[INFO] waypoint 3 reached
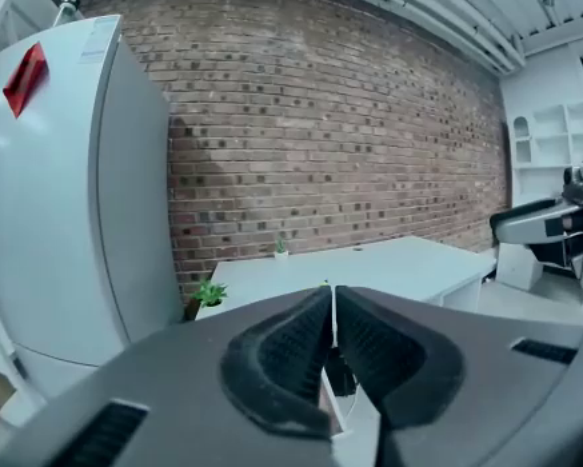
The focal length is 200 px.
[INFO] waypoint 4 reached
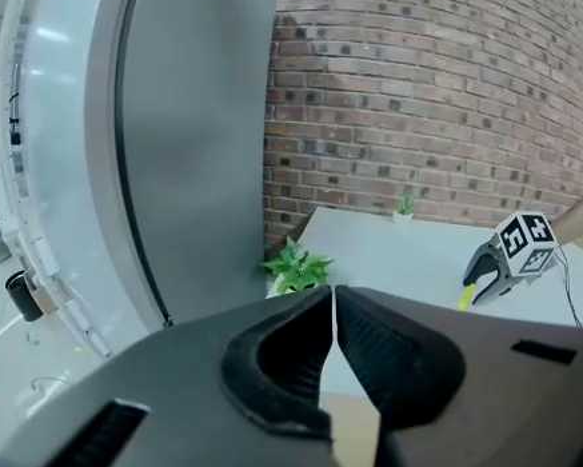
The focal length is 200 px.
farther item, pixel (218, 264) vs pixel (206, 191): pixel (218, 264)
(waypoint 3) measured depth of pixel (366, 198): 111.8 cm
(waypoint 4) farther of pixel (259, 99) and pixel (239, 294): pixel (239, 294)
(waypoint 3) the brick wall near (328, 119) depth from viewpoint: 96.3 cm
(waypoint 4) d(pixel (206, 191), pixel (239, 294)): 37.3 cm
